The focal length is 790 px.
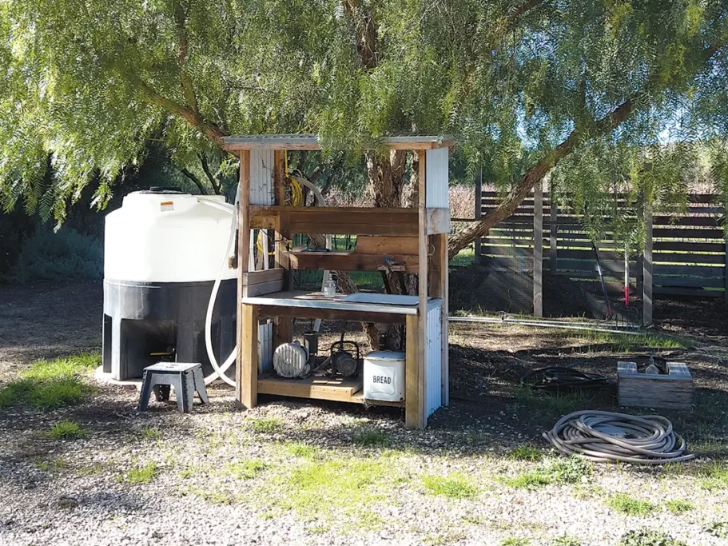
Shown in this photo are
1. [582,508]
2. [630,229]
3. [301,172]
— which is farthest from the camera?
[301,172]

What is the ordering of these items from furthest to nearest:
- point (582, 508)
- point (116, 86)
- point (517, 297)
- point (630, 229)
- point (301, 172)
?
point (517, 297), point (301, 172), point (116, 86), point (630, 229), point (582, 508)

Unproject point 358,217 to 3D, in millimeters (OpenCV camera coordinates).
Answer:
(-41, -409, 5865)

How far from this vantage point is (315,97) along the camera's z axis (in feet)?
20.0

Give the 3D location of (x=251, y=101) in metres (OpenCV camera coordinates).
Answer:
(-0.90, -1.37, 6.33)

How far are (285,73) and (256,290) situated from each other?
1.72m

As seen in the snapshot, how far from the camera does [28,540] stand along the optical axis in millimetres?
3447

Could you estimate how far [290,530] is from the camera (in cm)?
352

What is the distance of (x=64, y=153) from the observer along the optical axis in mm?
5634

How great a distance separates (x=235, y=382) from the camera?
20.0ft

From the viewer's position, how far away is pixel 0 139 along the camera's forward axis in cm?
553

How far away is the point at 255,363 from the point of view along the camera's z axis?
18.5 feet

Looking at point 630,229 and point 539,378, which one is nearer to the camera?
point 630,229

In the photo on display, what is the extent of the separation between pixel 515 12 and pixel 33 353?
5533mm

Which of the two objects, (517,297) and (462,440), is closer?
(462,440)

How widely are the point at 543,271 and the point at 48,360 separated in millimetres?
6417

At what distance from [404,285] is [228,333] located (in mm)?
1504

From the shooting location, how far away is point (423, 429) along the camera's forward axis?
515cm

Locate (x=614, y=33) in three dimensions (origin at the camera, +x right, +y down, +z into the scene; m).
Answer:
(1.33, -1.27, 4.17)

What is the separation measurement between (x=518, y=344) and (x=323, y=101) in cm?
385

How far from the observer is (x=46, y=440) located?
4.87 metres

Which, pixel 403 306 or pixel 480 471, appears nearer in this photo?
pixel 480 471

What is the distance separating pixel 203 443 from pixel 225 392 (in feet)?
4.39
